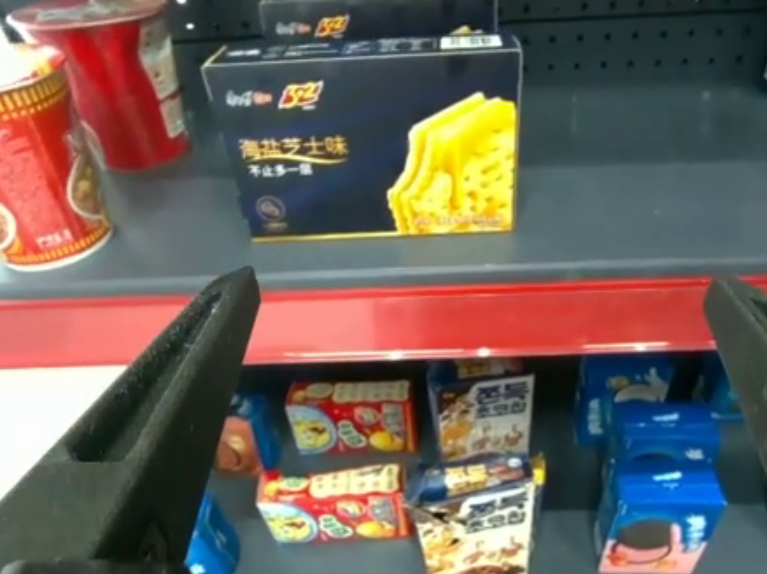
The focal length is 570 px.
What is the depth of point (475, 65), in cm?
29.3
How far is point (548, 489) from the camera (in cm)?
68.4
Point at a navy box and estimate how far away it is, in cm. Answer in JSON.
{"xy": [379, 135], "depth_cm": 31.8}
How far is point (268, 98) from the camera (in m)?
0.309
